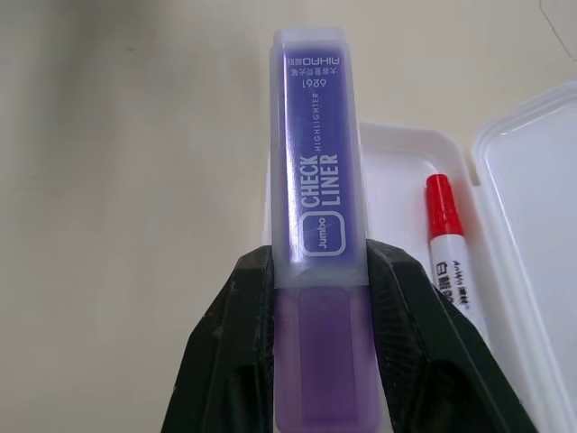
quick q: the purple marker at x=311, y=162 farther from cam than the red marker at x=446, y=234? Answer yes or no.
no

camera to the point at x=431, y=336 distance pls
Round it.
The point at x=431, y=336 sits about 6 centimetres away.

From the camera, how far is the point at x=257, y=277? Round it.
Roughly 8 centimetres.

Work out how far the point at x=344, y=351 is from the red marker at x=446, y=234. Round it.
Around 10 centimetres.

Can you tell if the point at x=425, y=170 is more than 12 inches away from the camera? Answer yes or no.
no

